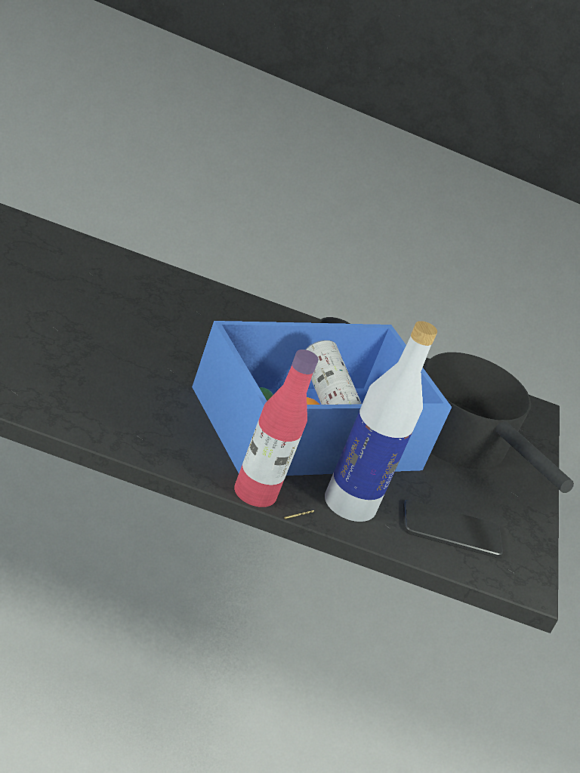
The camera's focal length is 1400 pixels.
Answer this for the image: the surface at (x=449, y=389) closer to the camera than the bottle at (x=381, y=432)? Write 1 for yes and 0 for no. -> 0
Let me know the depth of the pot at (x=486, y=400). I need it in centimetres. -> 221 cm or so.
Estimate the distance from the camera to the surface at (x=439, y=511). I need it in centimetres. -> Depth: 198 cm.
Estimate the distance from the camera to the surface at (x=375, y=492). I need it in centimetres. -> Its depth is about 189 cm.
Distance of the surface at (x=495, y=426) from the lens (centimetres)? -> Roughly 206 cm.
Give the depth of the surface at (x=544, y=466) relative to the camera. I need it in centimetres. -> 196 cm.
